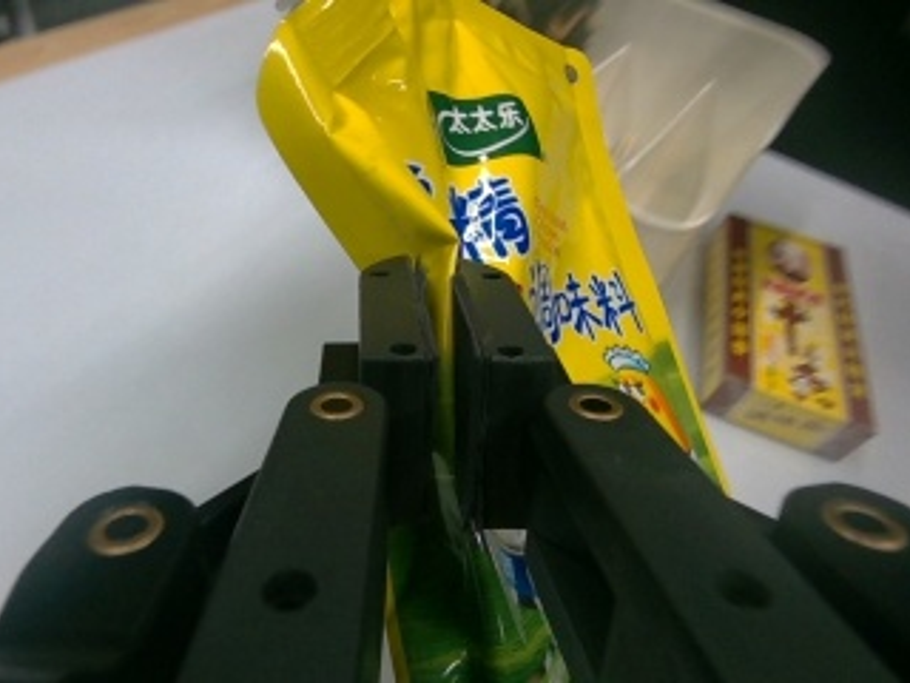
(1) From the middle of the image, which direction, left or right, should a sideways sweep go so that it reaches the border having never met the small yellow-and-red box seen at <789, 334>?
Solution: left
(2) Which edge of the photo, left or right, is the small yellow-and-red box seen at <789, 334> nearer to?
Solution: right
